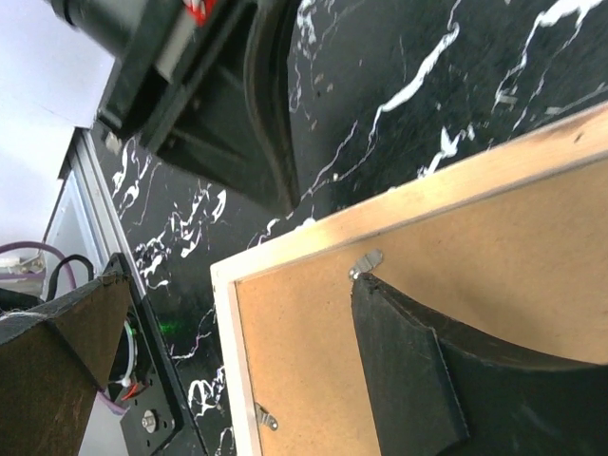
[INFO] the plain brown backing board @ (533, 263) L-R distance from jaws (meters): 0.115 right
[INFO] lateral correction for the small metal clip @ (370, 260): right
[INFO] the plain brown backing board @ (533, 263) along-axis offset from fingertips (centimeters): 0.9
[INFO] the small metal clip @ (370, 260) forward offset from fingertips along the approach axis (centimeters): 3.7
